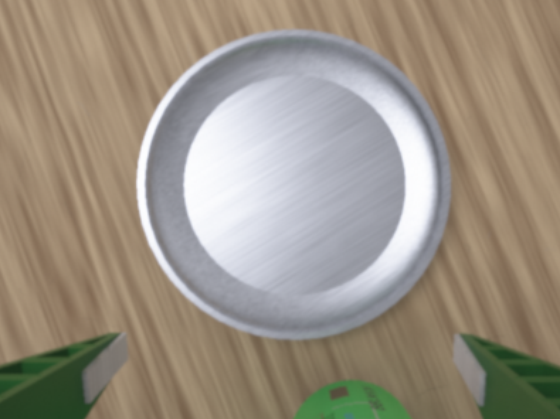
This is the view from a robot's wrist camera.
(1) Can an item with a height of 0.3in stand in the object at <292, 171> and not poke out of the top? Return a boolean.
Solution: True
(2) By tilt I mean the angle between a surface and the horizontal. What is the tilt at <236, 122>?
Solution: 0 deg.
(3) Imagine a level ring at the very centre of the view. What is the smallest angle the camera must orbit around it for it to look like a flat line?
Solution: 85 deg.
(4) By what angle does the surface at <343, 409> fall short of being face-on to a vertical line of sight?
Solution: 90 deg.
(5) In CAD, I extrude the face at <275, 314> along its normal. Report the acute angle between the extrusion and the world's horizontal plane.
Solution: 65 deg.
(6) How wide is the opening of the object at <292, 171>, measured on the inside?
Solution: 6.7in.
